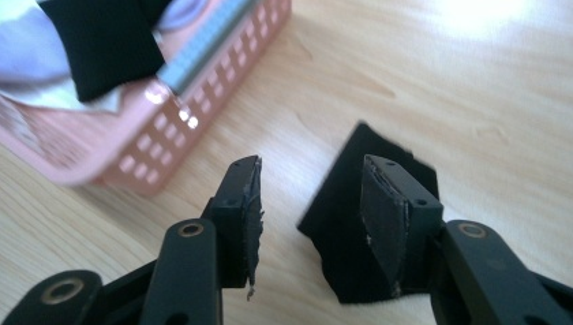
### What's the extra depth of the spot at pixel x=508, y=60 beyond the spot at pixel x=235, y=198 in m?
0.151m.

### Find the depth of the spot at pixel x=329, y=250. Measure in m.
0.197m.

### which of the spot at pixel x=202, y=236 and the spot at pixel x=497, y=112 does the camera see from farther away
The spot at pixel x=497, y=112.

